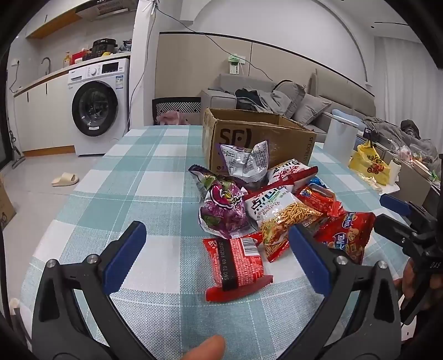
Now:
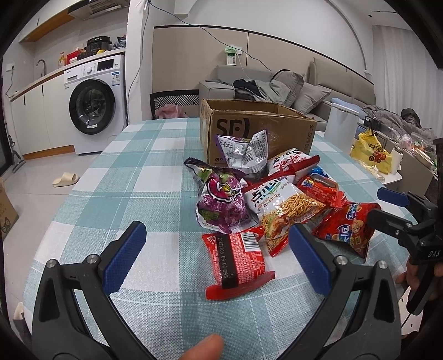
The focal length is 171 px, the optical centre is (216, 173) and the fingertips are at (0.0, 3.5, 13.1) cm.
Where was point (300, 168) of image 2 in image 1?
[299, 178]
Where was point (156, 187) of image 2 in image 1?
[158, 191]
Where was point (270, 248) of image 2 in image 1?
[268, 254]
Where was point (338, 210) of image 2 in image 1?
[334, 219]
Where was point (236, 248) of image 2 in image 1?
[236, 252]
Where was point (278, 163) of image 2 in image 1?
[278, 173]
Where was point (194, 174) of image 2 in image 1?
[198, 180]
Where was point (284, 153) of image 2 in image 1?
[284, 164]
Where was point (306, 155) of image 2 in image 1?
[305, 166]
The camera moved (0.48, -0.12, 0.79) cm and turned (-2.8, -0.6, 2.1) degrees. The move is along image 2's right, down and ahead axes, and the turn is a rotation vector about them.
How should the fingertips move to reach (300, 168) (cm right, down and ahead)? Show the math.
Match in image 1: (299, 178)
Lens distortion: small
Corrected for the turn = (299, 178) rotated by (2.8, 0.6, -2.1) degrees = (301, 167)
Parallax in x = 301 − 300 = 1 px, too small to triangulate
Estimated depth ≈ 21.5 cm
Right of the camera ≈ 11.5 cm
Down from the camera ≈ -0.8 cm
Offset = (right, down, depth) − fingertips = (11.5, -0.8, 21.5) − (0.0, 3.5, 13.1) = (11.5, -4.3, 8.4) cm
If I closed now, would that point be between the fingertips? no
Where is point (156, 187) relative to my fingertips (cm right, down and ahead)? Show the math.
Match in image 1: (158, 191)
Lens distortion: small
Corrected for the turn = (158, 191) rotated by (2.8, 0.6, -2.1) degrees = (161, 185)
Parallax in x = 161 − 156 = 5 px, too small to triangulate
Estimated depth ≈ 25.7 cm
Right of the camera ≈ -9.5 cm
Down from the camera ≈ 2.1 cm
Offset = (right, down, depth) − fingertips = (-9.5, 2.1, 25.7) − (0.0, 3.5, 13.1) = (-9.5, -1.4, 12.6) cm
If I closed now, would that point be between the fingertips? no
